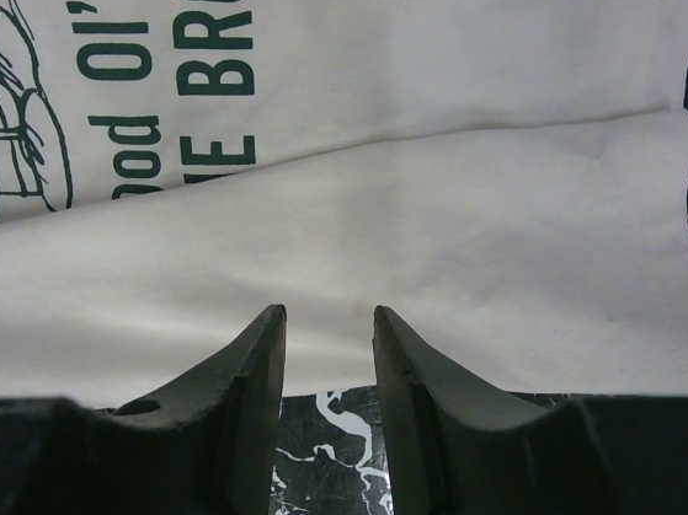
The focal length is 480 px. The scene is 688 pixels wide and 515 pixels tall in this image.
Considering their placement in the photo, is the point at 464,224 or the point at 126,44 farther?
the point at 464,224

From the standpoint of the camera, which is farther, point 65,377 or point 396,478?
point 65,377

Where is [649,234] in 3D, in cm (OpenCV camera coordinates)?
(13.8, -1.1, 21.9)

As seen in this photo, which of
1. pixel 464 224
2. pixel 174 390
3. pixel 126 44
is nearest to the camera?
pixel 174 390

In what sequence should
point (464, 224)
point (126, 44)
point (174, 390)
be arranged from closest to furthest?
point (174, 390)
point (126, 44)
point (464, 224)

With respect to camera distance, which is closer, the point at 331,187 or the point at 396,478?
the point at 396,478

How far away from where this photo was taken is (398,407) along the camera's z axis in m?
0.099

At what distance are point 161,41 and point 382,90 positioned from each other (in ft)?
0.290

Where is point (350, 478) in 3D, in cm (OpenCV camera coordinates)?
(0.3, 11.8, 25.6)

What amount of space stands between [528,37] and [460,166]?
0.056 m

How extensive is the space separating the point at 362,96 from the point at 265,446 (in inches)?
5.52

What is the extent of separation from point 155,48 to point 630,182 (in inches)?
8.12

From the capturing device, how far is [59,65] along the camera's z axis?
0.604ft

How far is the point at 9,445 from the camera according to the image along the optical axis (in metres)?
0.032

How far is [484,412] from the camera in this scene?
71 mm

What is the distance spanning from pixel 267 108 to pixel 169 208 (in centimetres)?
5.9

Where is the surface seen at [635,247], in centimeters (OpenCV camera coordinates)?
(13.3, -0.4, 22.1)

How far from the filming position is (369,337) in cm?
22.7

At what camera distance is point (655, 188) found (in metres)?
0.213

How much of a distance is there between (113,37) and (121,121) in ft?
0.103

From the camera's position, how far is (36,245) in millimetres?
200

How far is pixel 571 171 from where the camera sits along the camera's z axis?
20.9 cm

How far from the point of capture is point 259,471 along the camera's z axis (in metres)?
0.100
